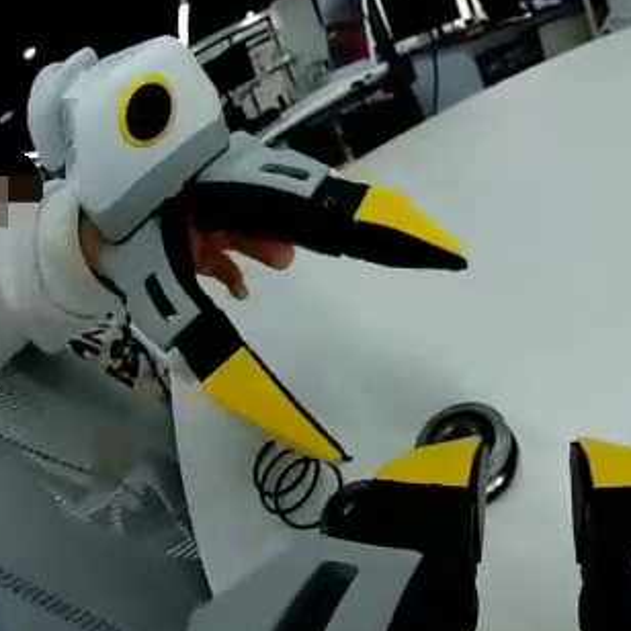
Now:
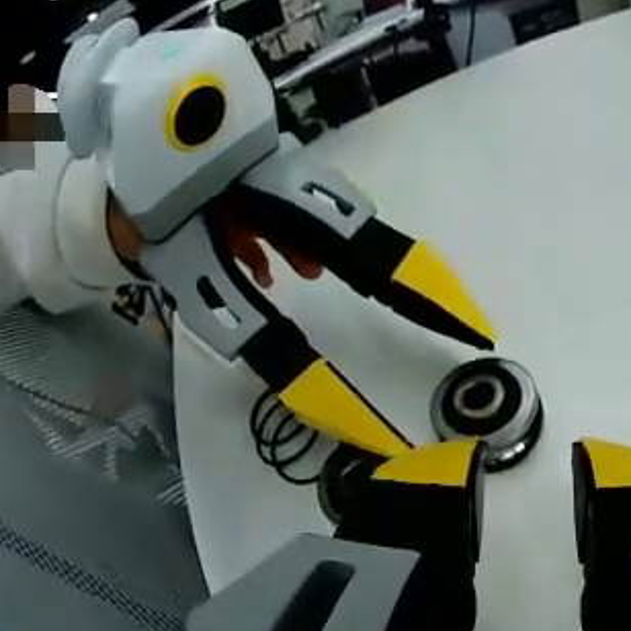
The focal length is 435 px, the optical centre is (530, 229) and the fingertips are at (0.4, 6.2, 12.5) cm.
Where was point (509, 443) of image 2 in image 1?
[489, 476]
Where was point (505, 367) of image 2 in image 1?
[480, 412]
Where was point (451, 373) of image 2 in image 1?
[433, 418]
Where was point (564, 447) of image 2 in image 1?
[557, 457]
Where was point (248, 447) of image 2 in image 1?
[253, 500]
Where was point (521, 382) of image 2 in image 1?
[495, 425]
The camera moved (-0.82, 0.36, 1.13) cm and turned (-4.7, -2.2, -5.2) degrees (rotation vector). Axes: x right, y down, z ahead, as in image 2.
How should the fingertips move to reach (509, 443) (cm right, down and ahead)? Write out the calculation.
In image 1: (489, 476)
Lens distortion: too large to triangulate
Depth by eye: about 13.9 cm
Right of the camera: about -0.7 cm
Down from the camera: about 7.5 cm
From the fingertips = (right, down, depth) - fingertips = (-0.7, 7.5, 13.9) - (0.4, 6.2, 12.5) = (-1.1, 1.3, 1.4) cm
If I closed now, would that point be between the fingertips? maybe
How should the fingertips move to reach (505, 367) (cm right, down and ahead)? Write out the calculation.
In image 1: (480, 412)
Lens distortion: too large to triangulate
Depth by eye: about 15.9 cm
Right of the camera: about -1.0 cm
Down from the camera: about 5.3 cm
From the fingertips = (right, down, depth) - fingertips = (-1.0, 5.3, 15.9) - (0.4, 6.2, 12.5) = (-1.4, -0.9, 3.4) cm
If I closed now, would that point be between the fingertips? no
